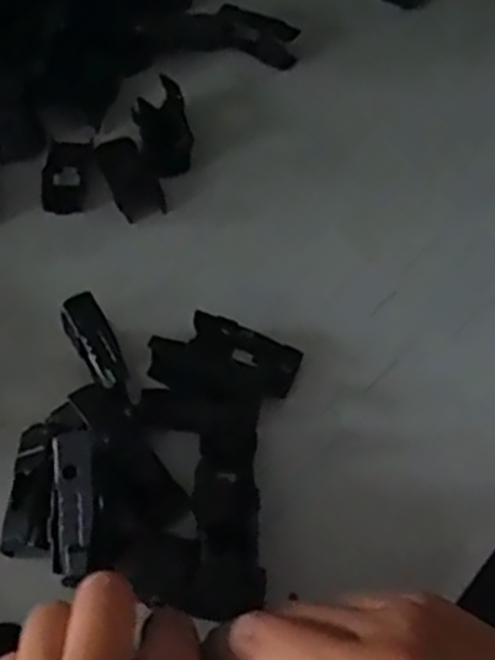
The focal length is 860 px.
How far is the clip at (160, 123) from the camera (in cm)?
47.7
